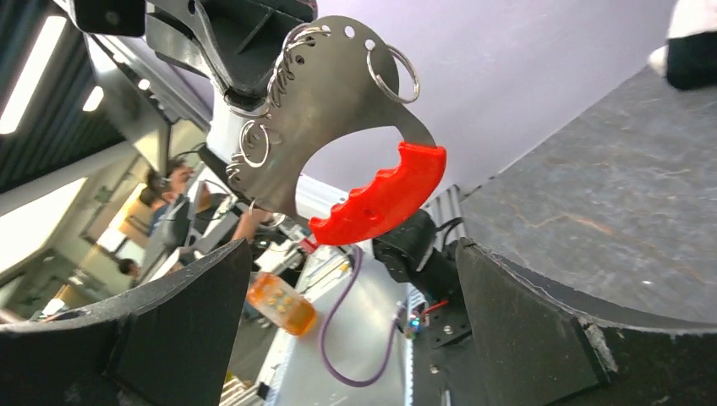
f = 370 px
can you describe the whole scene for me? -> a curved metal tool with a red grip and several metal rings is up close, between the dark gripper fingers. behind it there's a pale wall, a grey surface, a purple cable and an orange container. the blurry background on the left shows people and bright lights in a room.
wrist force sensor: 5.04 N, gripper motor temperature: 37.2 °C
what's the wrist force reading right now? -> 5.04 N
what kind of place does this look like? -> it looks like an indoor lab or workshop with bright ceiling lights and a grey surface off to the right.
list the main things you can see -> metal tool with red handle, metal rings, gripper fingers, purple cable, orange container, people, lights
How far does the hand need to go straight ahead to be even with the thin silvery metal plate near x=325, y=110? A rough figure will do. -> 5 centimetres
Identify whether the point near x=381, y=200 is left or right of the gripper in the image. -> Right
